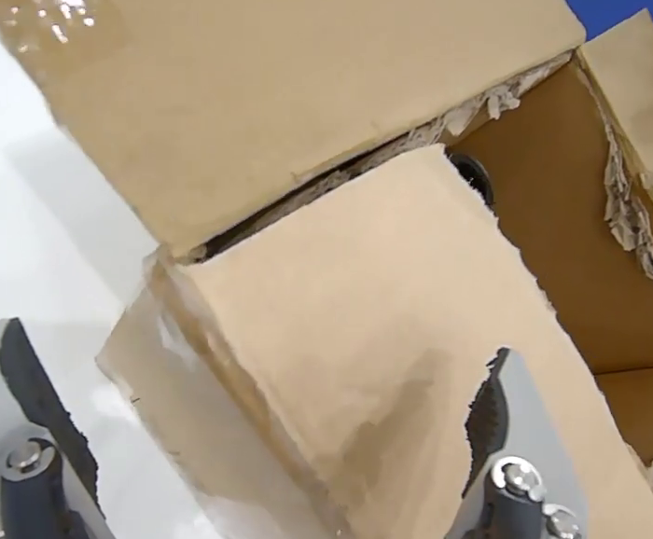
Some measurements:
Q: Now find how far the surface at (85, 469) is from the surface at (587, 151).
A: 13.4 in
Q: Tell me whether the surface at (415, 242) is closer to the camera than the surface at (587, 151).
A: yes
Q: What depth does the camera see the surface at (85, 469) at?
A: 3.1 in
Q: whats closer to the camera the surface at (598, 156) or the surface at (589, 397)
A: the surface at (589, 397)
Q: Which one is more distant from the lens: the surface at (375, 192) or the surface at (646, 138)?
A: the surface at (646, 138)
